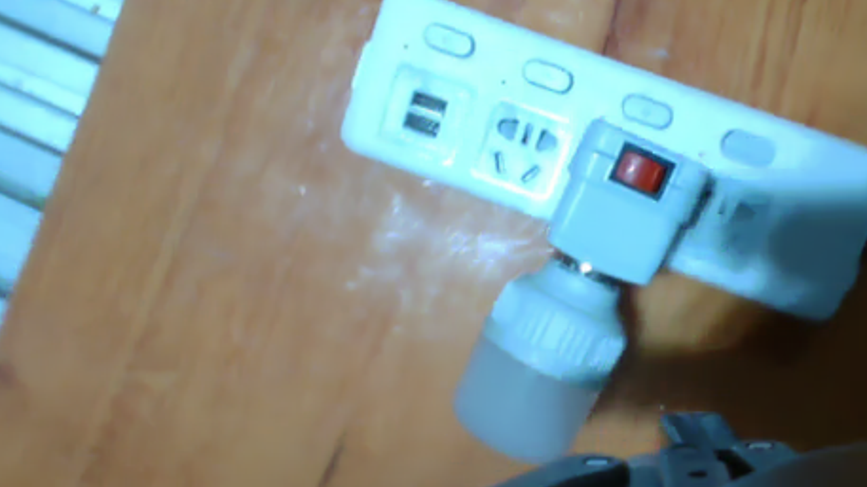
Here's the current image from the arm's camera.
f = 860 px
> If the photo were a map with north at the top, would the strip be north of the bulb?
Yes.
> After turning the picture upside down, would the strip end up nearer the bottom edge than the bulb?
Yes.
